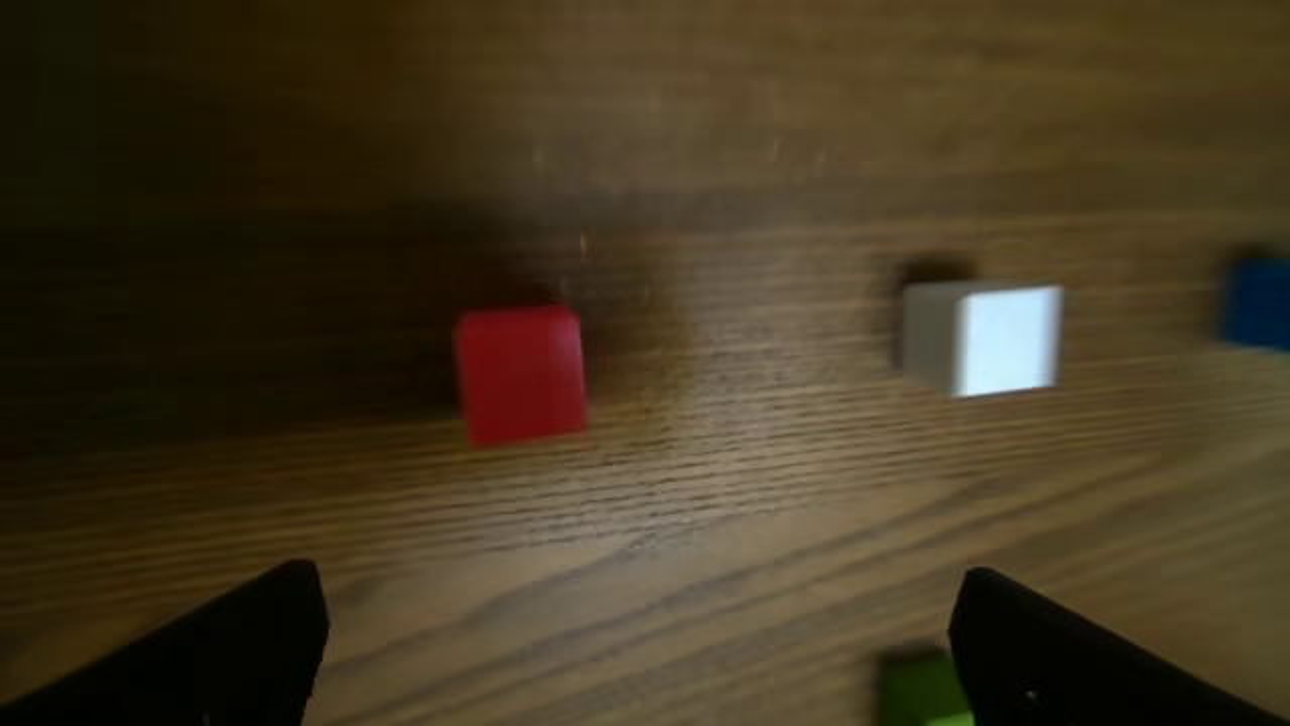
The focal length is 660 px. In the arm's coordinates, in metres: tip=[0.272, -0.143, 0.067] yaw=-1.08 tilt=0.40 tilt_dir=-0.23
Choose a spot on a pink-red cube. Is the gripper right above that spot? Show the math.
Pink-red cube: at (521, 376)
Where the gripper would land: (570, 449)
Gap right in the image ≈ -0.013 m
Gap up in the image ≈ 0.026 m
Image right, in the arm's axes = (cos(yaw), sin(yaw)) = (cos(-1.08), sin(-1.08)) = (0.471, -0.882)
Image up, in the arm's axes = (-sin(yaw), cos(yaw)) = (0.882, 0.471)
Move = gap right × image right + gap up × image up = -0.013 × (0.471, -0.882) + 0.026 × (0.882, 0.471) = (0.017, 0.024) m
Target = tip + move = (0.272, -0.143) + (0.017, 0.024) = (0.289, -0.119) m
Length of the move = √(0.017² + 0.024²) = 0.029 m
Lined up (within 0.02 m)? 0.029 ≥ 0.02, so no
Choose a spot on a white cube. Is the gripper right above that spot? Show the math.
White cube: at (982, 337)
Where the gripper would land: (570, 449)
Gap right in the image ≈ 0.101 m
Gap up in the image ≈ 0.031 m
Image right, in the arm's axes = (cos(yaw), sin(yaw)) = (cos(-1.08), sin(-1.08)) = (0.471, -0.882)
Image up, in the arm's axes = (-sin(yaw), cos(yaw)) = (0.882, 0.471)
Move = gap right × image right + gap up × image up = 0.101 × (0.471, -0.882) + 0.031 × (0.882, 0.471) = (0.075, -0.074) m
Target = tip + move = (0.272, -0.143) + (0.075, -0.074) = (0.347, -0.217) m
Length of the move = √(0.075² + (-0.074)²) = 0.105 m
Lined up (within 0.02 m)? 0.105 ≥ 0.02, so no
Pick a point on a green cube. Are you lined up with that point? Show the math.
Green cube: at (924, 690)
Where the gripper would land: (570, 449)
Gap right in the image ≈ 0.107 m
Gap up in the image ≈ -0.081 m
Image right, in the arm's axes = (cos(yaw), sin(yaw)) = (cos(-1.08), sin(-1.08)) = (0.471, -0.882)
Image up, in the arm's axes = (-sin(yaw), cos(yaw)) = (0.882, 0.471)
Move = gap right × image right + gap up × image up = 0.107 × (0.471, -0.882) + (-0.081) × (0.882, 0.471) = (-0.021, -0.133) m
Target = tip + move = (0.272, -0.143) + (-0.021, -0.133) = (0.251, -0.276) m
Length of the move = √((-0.021)² + (-0.133)²) = 0.135 m
Lined up (within 0.02 m)? 0.135 ≥ 0.02, so no
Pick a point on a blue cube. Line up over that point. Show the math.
Blue cube: at (1260, 301)
Where the gripper would land: (570, 449)
Gap right in the image ≈ 0.211 m
Gap up in the image ≈ 0.037 m
Image right, in the arm's axes = (cos(yaw), sin(yaw)) = (cos(-1.08), sin(-1.08)) = (0.471, -0.882)
Image up, in the arm's axes = (-sin(yaw), cos(yaw)) = (0.882, 0.471)
Move = gap right × image right + gap up × image up = 0.211 × (0.471, -0.882) + 0.037 × (0.882, 0.471) = (0.132, -0.169) m
Target = tip + move = (0.272, -0.143) + (0.132, -0.169) = (0.404, -0.312) m
Length of the move = √(0.132² + (-0.169)²) = 0.214 m
Lined up before the move (within 0.02 m)? 0.214 ≥ 0.02, so no
